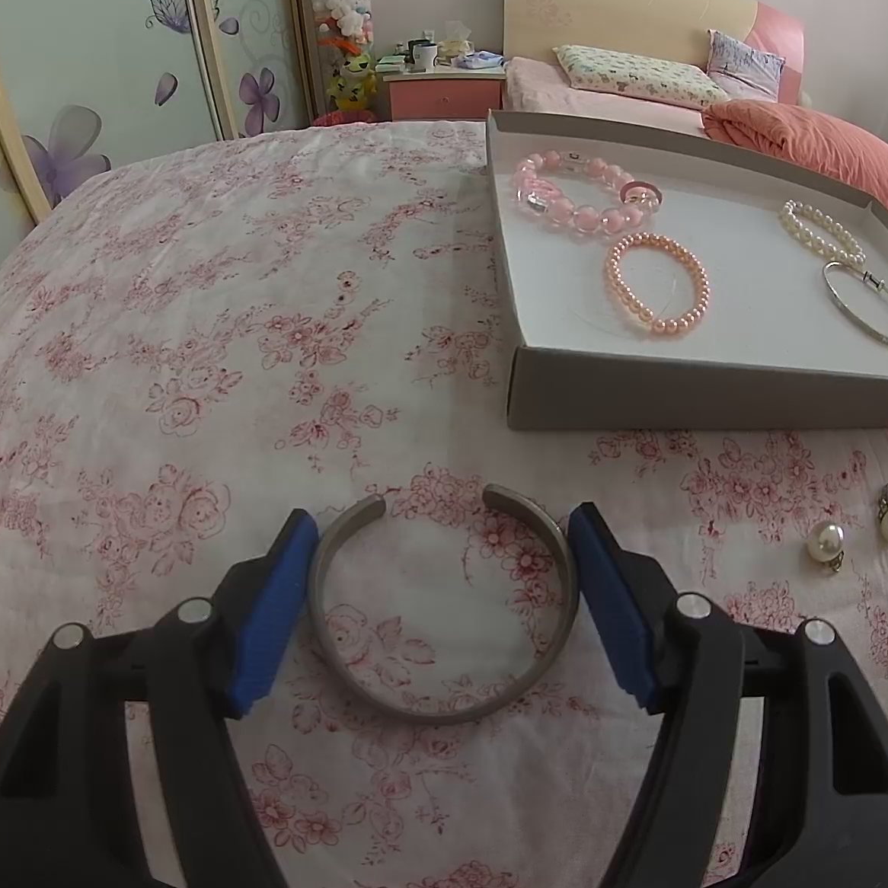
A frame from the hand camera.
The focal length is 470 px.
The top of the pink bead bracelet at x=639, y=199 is 1.6 centimeters above the table.
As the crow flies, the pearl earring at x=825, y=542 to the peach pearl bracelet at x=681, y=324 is 10.0 centimeters.
